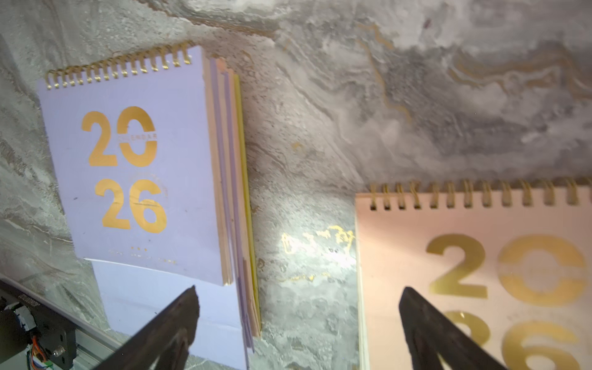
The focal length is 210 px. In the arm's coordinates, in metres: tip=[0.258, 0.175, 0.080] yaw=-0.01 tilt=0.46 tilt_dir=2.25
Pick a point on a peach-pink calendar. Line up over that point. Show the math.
Peach-pink calendar: at (481, 272)
Spot straight below the gripper: (324, 240)
Offset right in the picture ≈ 0.095 m
Offset up in the picture ≈ -0.001 m
Picture right, in the arm's axes = (cos(yaw), sin(yaw)) = (cos(-0.01), sin(-0.01)) = (1.000, -0.010)
Picture up, in the arm's axes = (-sin(yaw), cos(yaw)) = (0.010, 1.000)
Move = offset right * picture right + offset up * picture up = 0.095 * (1.000, -0.010) + (-0.001) * (0.010, 1.000) = (0.095, -0.002) m
Goal = tip + move = (0.258, 0.175) + (0.095, -0.002) = (0.353, 0.173) m
Length of the move = sqrt(0.095^2 + (-0.002)^2) = 0.095 m
Lined up before moving (within 0.02 m)? 0.095 >= 0.02, so no
